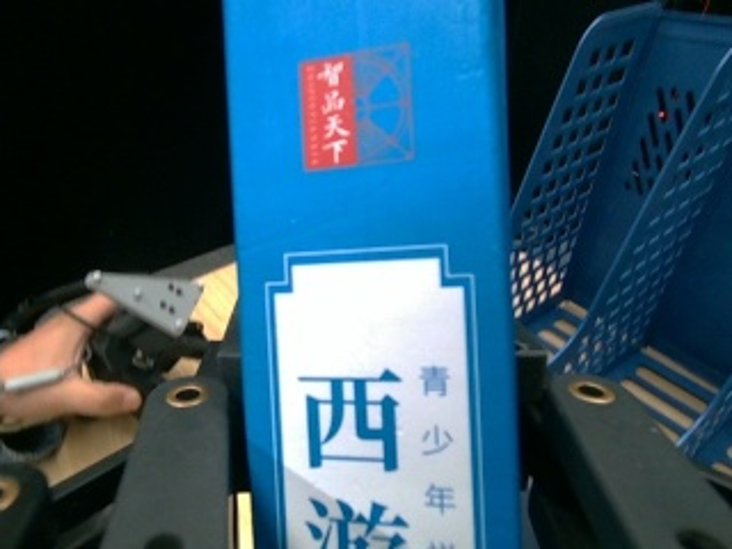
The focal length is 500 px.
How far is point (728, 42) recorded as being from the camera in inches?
13.82

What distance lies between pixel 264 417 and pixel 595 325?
1.132 ft

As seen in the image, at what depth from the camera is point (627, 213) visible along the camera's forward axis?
17.64 inches

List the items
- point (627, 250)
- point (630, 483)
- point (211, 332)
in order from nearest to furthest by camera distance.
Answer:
point (630, 483) → point (627, 250) → point (211, 332)

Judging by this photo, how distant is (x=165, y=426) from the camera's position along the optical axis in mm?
66

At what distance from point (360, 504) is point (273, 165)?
0.05 meters

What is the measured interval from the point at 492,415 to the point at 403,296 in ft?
0.06

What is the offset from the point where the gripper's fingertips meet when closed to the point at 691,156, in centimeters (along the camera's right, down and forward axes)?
(20.0, -7.9, 21.0)

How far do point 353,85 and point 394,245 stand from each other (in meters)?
0.02

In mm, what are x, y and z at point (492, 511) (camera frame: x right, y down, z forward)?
(16, 30, 65)

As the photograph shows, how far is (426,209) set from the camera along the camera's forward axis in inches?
2.54

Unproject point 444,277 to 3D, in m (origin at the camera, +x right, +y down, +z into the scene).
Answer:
(0.010, 0.000, 0.065)

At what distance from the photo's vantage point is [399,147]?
6.4 cm

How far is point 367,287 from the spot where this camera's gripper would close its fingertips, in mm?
46

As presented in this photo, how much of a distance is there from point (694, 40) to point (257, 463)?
16.71 inches

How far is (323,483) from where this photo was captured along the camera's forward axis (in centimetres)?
6.9

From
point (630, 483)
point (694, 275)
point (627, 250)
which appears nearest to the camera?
point (630, 483)

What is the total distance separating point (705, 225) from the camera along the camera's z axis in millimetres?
390

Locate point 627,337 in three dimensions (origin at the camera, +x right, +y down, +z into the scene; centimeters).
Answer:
(21.5, 5.2, 43.1)

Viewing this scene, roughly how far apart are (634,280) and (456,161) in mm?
354

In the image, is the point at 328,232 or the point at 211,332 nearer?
the point at 328,232

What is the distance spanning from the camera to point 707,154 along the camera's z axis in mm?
338

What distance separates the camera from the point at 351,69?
6.5cm

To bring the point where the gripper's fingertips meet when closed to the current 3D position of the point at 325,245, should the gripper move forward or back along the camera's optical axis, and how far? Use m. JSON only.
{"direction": "back", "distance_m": 0.045}

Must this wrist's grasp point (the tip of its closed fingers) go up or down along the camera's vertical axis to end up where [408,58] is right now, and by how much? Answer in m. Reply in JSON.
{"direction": "up", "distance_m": 0.034}

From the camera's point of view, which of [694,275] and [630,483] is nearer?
[630,483]

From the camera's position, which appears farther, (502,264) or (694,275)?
(694,275)
